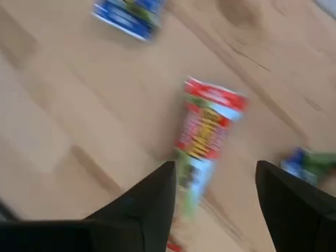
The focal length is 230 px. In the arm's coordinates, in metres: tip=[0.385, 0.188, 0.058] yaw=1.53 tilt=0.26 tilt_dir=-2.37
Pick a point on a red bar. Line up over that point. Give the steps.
Red bar: at (200, 146)
Going straight down, the gripper lands at: (223, 141)
Error right in the image ≈ -0.015 m
Error up in the image ≈ -0.002 m
Image right, in the arm's axes = (cos(yaw), sin(yaw)) = (cos(1.53), sin(1.53)) = (0.041, 0.999)
Image up, in the arm's axes = (-sin(yaw), cos(yaw)) = (-0.999, 0.041)
Move = error right × image right + error up × image up = -0.015 × (0.041, 0.999) + (-0.002) × (-0.999, 0.041) = (0.001, -0.015) m
Goal = tip + move = (0.385, 0.188) + (0.001, -0.015) = (0.386, 0.173) m
Length of the move = √(0.001² + (-0.015)²) = 0.015 m
Lined up before the move (within 0.02 m)? 0.015 < 0.02, so yes
